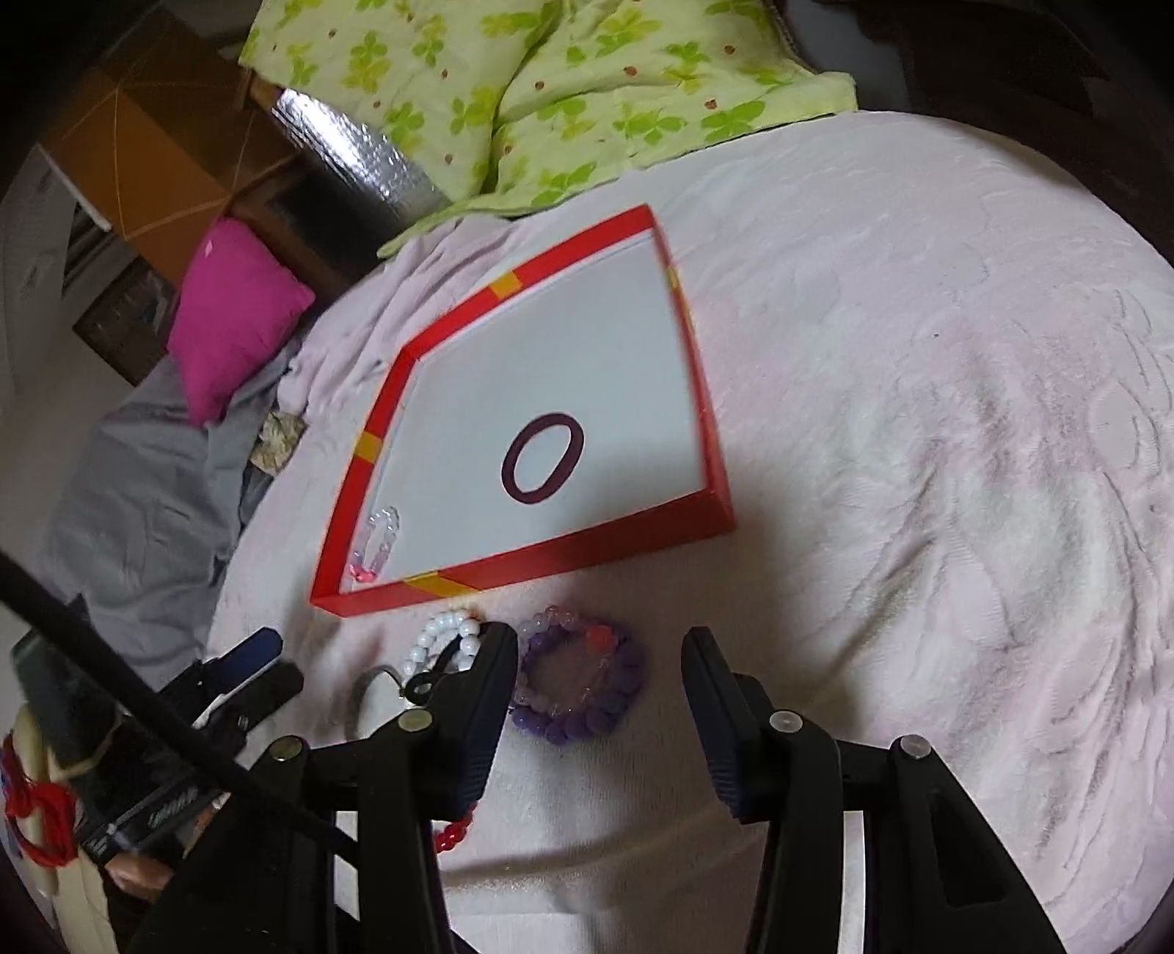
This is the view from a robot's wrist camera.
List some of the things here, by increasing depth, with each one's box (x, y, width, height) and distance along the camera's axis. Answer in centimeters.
- purple beaded bracelet: [512, 606, 134, 140]; 15.5 cm
- red beaded bracelet: [434, 805, 41, 49]; 15.8 cm
- white beaded bracelet: [400, 608, 81, 74]; 21.5 cm
- dark maroon hair tie: [501, 412, 84, 93]; 22.1 cm
- clear beaded bracelet: [347, 507, 53, 77]; 29.3 cm

